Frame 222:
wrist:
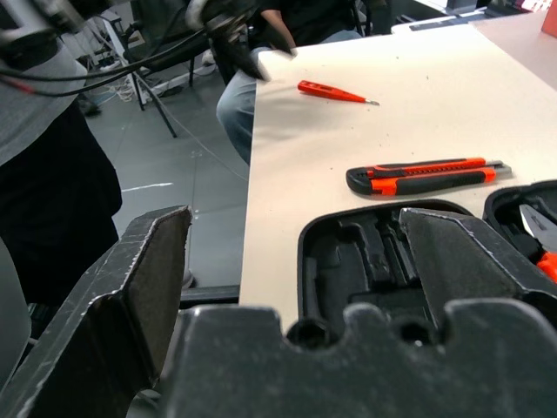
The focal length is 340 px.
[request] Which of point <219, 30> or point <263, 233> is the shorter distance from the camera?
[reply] point <263, 233>
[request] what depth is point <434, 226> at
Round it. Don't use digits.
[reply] eight centimetres
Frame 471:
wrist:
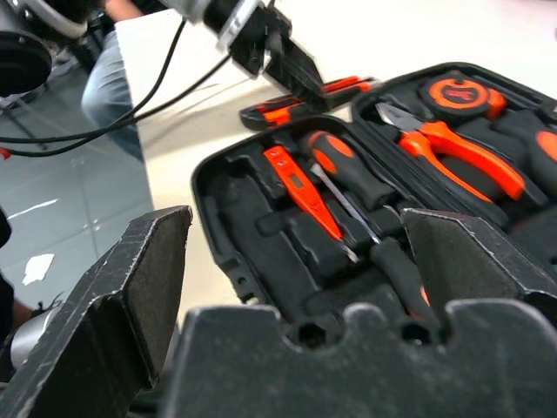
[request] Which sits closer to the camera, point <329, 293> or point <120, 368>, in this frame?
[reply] point <120, 368>
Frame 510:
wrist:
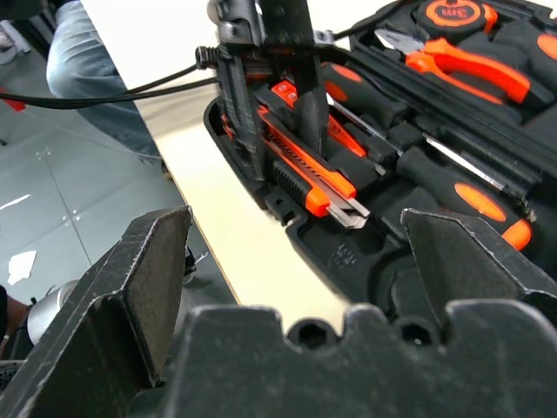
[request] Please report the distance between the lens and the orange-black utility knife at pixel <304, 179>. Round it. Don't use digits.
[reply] twenty-one centimetres
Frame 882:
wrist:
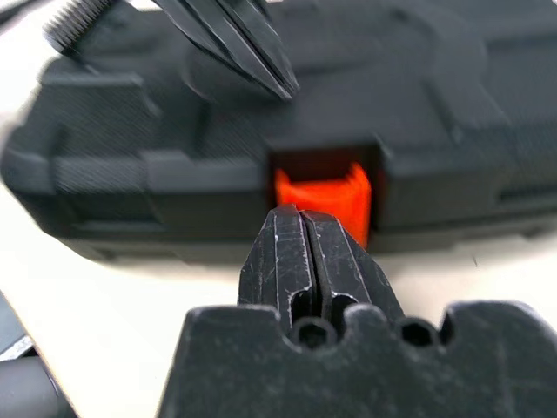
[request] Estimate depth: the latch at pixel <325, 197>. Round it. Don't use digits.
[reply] eleven centimetres
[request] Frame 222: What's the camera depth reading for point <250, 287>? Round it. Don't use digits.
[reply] twenty-seven centimetres
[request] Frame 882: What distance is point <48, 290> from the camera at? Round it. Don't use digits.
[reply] fifteen centimetres
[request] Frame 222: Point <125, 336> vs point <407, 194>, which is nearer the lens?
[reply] point <125, 336>
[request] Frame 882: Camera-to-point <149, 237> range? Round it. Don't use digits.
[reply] fourteen centimetres
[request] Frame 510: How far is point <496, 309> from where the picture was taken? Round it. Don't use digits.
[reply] five centimetres
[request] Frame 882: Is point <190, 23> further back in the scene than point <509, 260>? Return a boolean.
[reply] false
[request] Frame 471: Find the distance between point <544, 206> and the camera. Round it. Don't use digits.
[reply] twenty-two centimetres
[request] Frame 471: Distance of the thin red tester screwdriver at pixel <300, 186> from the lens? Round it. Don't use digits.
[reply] twenty-six centimetres
